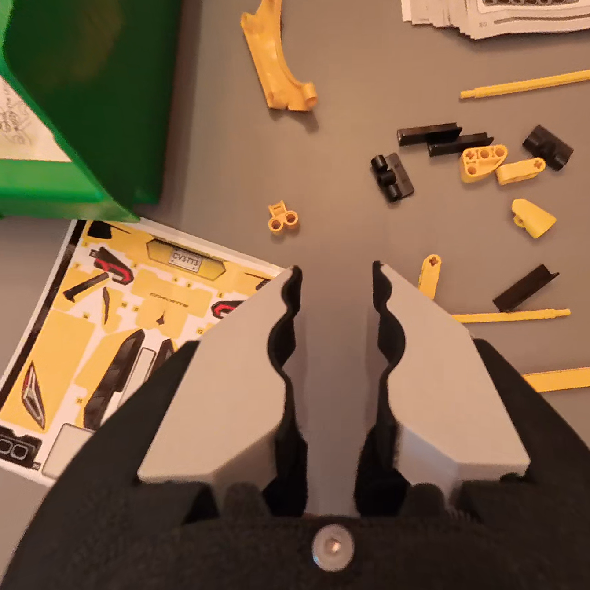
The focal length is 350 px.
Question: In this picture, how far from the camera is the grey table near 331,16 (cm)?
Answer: 20.2 centimetres

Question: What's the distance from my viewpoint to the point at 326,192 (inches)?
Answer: 7.4 inches

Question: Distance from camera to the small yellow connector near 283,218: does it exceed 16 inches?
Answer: no

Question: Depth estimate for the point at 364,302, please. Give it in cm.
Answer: 17.8 centimetres

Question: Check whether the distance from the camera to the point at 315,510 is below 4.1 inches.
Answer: no

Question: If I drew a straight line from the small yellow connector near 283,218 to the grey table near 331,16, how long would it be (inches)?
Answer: 4.9 inches

